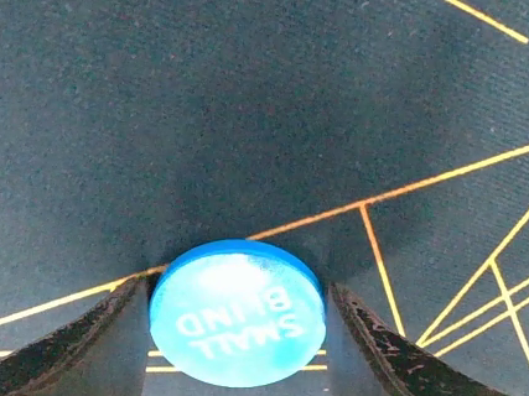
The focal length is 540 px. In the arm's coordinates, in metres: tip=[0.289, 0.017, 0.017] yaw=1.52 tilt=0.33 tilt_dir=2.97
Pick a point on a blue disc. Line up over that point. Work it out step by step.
Blue disc: at (237, 296)
Where the gripper would land: (241, 293)
Offset right in the picture: about -0.001 m
Offset up in the picture: about 0.003 m
Picture right, in the arm's axes = (cos(yaw), sin(yaw)) = (cos(1.52), sin(1.52)) = (0.051, 0.999)
Picture up, in the arm's axes = (-sin(yaw), cos(yaw)) = (-0.999, 0.051)
Move = offset right * picture right + offset up * picture up = -0.001 * (0.051, 0.999) + 0.003 * (-0.999, 0.051) = (-0.003, -0.001) m
Goal = tip + move = (0.289, 0.017) + (-0.003, -0.001) = (0.286, 0.016) m
Length of the move = sqrt((-0.003)^2 + (-0.001)^2) = 0.003 m
Lined up to begin with (within 0.02 m)? 0.003 < 0.02, so yes
